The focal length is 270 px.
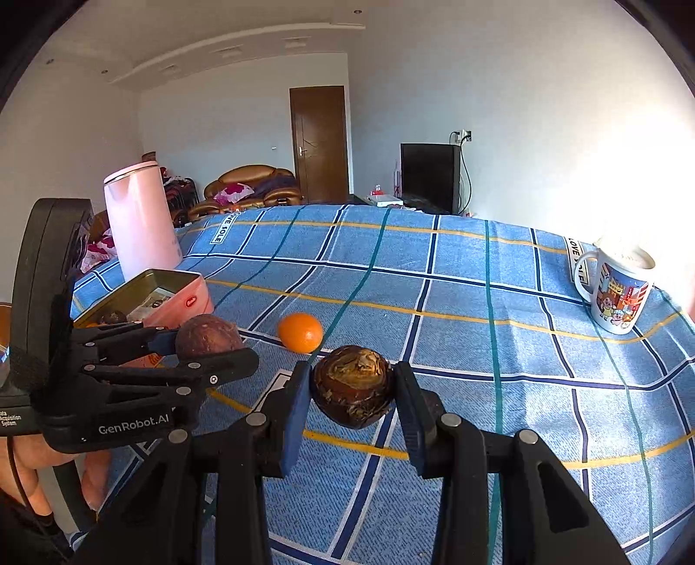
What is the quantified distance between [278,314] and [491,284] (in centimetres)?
26.1

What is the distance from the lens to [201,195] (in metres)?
3.60

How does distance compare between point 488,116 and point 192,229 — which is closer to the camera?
point 192,229

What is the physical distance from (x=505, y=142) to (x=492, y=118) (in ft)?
0.58

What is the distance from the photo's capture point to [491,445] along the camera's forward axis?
66mm

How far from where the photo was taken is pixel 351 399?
10.2 cm

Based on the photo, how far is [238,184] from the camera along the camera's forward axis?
3.25 m

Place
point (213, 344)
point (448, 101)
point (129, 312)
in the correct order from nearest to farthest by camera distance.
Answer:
1. point (213, 344)
2. point (129, 312)
3. point (448, 101)

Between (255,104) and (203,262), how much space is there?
166.23 inches

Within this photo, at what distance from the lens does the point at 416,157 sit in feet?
5.61

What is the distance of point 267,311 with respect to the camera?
0.29 metres

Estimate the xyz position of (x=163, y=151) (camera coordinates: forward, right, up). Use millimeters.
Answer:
(3047, -3037, 2407)

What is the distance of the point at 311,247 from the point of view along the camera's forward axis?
0.40 metres

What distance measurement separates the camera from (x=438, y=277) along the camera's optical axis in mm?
327

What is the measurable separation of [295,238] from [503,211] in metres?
1.31

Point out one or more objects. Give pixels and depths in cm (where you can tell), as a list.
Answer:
- brown door [321, 143]: 382.3 cm
- sofa [247, 189]: 316.5 cm
- printed mug [620, 294]

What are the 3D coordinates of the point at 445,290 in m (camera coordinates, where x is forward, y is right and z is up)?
(0.307, 0.114, 0.011)

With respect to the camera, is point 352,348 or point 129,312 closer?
point 352,348
